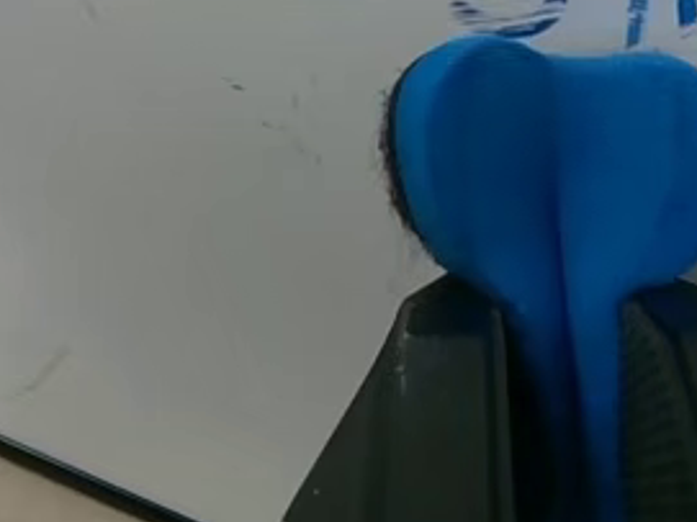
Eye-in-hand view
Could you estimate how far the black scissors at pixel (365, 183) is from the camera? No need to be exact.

not visible

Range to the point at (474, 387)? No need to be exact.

about 8 cm

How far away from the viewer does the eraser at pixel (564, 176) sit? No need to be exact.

about 9 cm

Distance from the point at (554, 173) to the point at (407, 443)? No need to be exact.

about 3 cm

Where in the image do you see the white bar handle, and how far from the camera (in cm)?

no white bar handle visible

